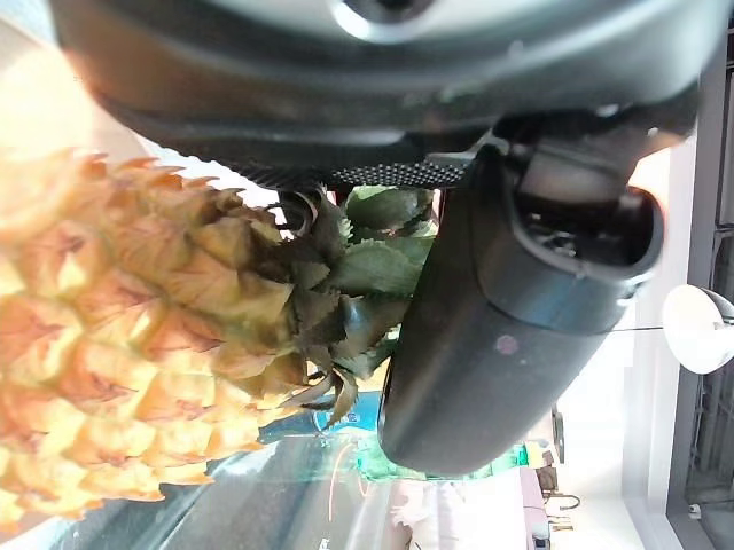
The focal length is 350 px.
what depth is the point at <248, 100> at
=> 0.049 metres
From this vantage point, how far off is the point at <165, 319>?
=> 0.075 metres
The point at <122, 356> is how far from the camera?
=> 0.072 metres
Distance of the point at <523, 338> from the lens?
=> 0.055 metres
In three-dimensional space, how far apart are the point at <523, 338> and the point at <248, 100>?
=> 0.054 metres
